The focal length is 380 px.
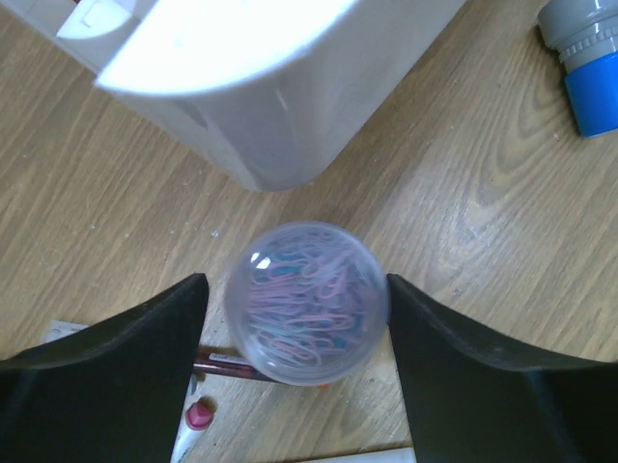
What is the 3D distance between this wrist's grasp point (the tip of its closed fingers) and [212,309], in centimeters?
6.1

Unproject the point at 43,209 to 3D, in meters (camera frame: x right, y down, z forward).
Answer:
(-0.139, -0.014, 0.195)

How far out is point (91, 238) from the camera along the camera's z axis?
193 millimetres

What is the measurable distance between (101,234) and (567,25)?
240 millimetres

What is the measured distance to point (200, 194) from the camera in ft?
0.627

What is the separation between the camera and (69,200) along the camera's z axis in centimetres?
19.4

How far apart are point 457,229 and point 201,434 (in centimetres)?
15.9

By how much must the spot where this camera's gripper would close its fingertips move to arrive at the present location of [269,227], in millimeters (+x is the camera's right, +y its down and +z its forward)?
(-14, -23, 40)

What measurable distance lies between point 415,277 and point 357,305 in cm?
6.1

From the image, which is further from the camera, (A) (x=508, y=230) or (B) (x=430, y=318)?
(A) (x=508, y=230)

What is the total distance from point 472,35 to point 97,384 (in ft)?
0.697

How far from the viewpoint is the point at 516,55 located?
0.186 meters

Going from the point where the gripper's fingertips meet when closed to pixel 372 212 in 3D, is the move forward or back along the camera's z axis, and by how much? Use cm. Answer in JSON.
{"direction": "forward", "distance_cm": 3.8}

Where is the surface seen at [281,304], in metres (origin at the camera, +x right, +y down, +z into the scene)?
(-0.011, 0.024, 0.135)

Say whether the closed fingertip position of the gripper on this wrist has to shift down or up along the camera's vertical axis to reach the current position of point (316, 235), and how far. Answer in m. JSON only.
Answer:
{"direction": "up", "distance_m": 0.019}

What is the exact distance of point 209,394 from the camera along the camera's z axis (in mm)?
187

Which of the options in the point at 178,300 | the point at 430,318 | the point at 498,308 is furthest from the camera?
the point at 498,308

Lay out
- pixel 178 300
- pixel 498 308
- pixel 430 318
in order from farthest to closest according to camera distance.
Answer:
pixel 498 308 > pixel 178 300 > pixel 430 318

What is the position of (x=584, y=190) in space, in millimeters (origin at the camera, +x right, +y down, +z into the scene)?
(133, -22, 183)

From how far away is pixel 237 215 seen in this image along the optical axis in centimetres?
19.0

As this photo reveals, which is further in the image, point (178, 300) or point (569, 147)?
point (569, 147)

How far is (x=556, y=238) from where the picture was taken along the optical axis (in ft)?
0.598

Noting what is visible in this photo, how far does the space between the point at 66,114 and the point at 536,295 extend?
256mm

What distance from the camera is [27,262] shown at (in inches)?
7.64

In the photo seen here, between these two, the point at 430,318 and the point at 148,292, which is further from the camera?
the point at 148,292

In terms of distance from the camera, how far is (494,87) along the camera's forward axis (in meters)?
0.186

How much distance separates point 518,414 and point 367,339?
0.262 feet
